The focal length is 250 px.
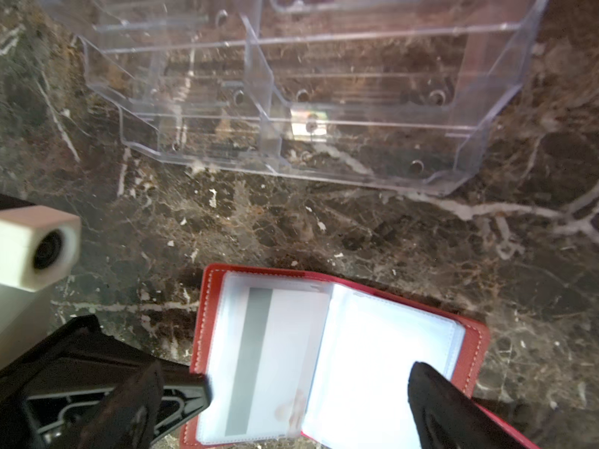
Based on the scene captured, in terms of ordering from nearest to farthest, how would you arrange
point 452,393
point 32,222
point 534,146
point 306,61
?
point 452,393, point 32,222, point 534,146, point 306,61

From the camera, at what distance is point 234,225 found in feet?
0.57

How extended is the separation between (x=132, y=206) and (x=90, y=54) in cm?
12.3

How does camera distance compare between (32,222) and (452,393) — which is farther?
(32,222)

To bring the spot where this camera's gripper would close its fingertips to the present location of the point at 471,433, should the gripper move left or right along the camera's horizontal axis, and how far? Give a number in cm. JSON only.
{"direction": "right", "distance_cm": 5.0}

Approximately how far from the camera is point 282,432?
0.494 feet

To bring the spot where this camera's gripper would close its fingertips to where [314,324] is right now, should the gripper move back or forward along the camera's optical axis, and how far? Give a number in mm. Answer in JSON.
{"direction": "forward", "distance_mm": 54}

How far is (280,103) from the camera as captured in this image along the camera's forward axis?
0.16m

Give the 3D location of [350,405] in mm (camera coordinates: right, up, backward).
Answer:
(30, -102, -151)

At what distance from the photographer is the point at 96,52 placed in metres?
0.20

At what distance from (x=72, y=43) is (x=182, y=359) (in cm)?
26.4

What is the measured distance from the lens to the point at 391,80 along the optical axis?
144mm

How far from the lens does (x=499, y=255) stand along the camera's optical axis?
0.14 meters

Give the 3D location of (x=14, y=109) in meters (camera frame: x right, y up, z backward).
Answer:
(-0.280, 0.105, -0.230)

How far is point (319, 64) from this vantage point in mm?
153

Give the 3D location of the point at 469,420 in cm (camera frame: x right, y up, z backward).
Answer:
(4.5, -4.8, -6.9)

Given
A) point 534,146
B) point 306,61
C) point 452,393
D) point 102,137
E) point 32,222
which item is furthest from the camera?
point 102,137

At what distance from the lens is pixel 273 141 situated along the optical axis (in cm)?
16.3

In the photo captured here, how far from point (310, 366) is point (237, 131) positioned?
0.15 m

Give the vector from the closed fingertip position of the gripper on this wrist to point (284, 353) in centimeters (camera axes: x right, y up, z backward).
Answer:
(-0.3, -1.6, -4.8)

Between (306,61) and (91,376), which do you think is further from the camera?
(306,61)

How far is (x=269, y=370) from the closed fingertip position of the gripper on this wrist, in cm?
5.3

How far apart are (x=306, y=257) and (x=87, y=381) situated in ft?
0.42

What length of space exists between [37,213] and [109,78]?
0.14 metres

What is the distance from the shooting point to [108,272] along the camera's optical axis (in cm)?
20.9

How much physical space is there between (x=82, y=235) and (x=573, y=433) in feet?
1.16

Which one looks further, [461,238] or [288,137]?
[288,137]
